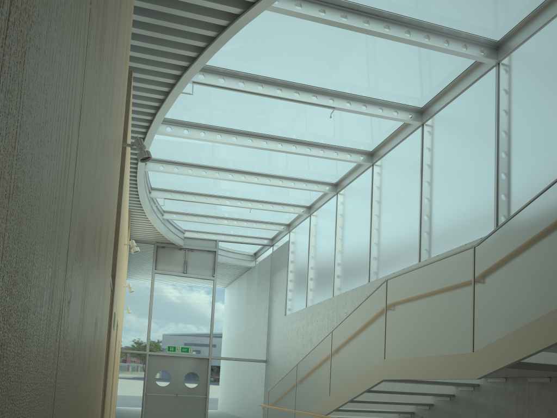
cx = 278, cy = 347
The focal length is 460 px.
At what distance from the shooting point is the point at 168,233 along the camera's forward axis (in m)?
13.9

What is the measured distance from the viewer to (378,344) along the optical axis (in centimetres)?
583

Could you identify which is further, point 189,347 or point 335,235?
point 189,347

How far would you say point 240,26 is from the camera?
207 inches

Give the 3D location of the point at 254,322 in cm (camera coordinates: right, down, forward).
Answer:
(-81, -85, 1572)

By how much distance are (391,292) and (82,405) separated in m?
4.59

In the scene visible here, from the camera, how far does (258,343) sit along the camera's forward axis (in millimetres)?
15712

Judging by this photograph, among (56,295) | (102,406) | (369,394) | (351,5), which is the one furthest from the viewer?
(369,394)

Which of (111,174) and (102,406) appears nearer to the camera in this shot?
(111,174)

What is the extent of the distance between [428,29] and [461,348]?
4.48 meters

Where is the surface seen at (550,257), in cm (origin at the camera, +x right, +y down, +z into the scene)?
(208, -69, 353)

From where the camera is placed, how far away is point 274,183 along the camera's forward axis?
424 inches

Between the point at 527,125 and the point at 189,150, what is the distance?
6.28m

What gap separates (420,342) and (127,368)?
1119 cm

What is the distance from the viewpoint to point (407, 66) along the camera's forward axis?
681cm

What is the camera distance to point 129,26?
2857mm

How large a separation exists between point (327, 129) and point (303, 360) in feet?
14.3

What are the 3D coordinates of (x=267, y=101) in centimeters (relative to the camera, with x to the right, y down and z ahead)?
(-18, -409, 770)

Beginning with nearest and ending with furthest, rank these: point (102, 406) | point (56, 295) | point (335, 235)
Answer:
point (56, 295) < point (102, 406) < point (335, 235)

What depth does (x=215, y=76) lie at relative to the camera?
6881 millimetres

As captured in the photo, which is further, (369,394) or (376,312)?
(369,394)

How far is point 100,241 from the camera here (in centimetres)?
187

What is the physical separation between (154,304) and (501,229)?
1220cm
